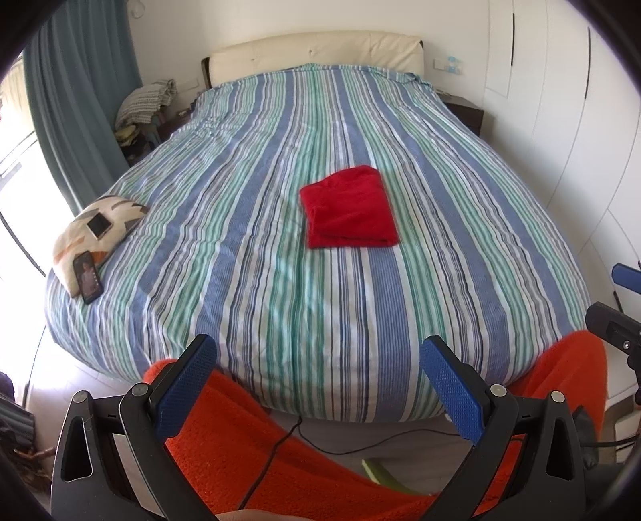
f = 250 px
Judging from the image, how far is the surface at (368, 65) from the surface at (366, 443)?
Approx. 207.6 cm
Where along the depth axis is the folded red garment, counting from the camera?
Approx. 50.7 cm
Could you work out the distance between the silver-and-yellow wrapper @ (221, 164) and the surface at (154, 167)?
I can't see the silver-and-yellow wrapper here.
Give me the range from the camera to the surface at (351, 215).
Approx. 49.1 cm
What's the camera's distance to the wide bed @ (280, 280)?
Approx. 43.2 cm
